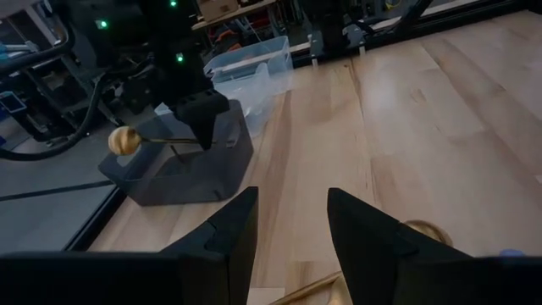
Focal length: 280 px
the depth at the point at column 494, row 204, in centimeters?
about 24.6 centimeters

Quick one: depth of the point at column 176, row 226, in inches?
about 14.0 inches

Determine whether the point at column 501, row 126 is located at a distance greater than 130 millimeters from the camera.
yes

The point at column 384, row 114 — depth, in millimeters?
about 406 millimeters

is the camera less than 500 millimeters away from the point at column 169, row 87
yes

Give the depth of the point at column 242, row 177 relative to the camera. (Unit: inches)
about 15.3 inches

